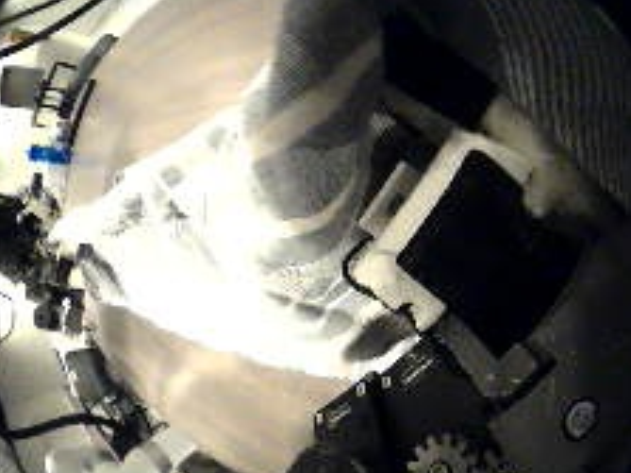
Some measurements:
Ranking the spot at (207, 298) and the spot at (332, 273) by depth, the farther comes out as the spot at (207, 298).
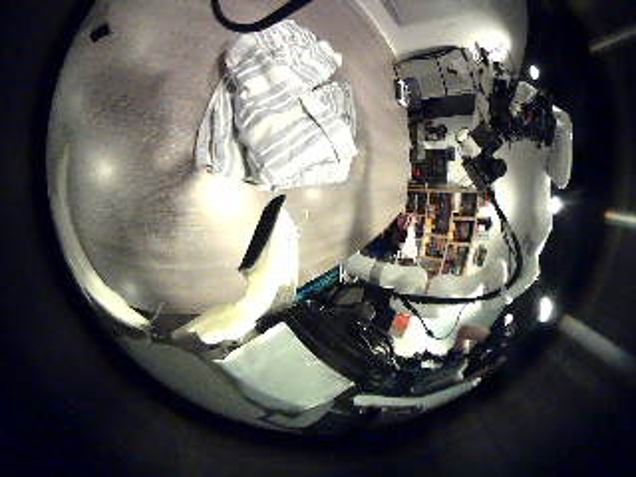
Ranking the spot at (334, 293) and the spot at (241, 74) by depth, the farther comes out as the spot at (334, 293).
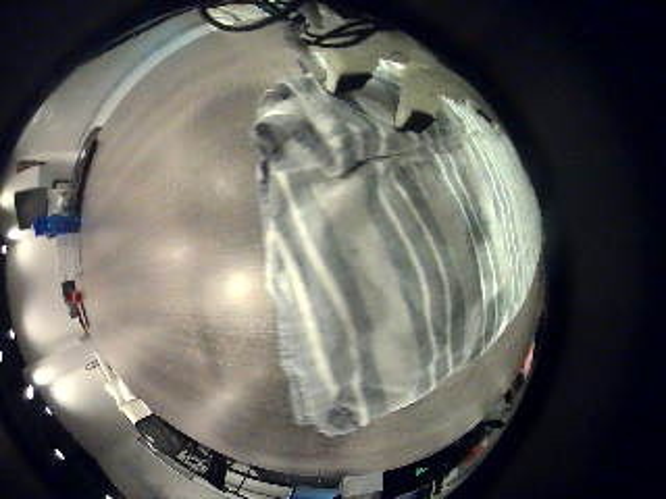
Ranking the spot at (240, 287) and the spot at (138, 327) by depth, the farther comes out as the spot at (138, 327).
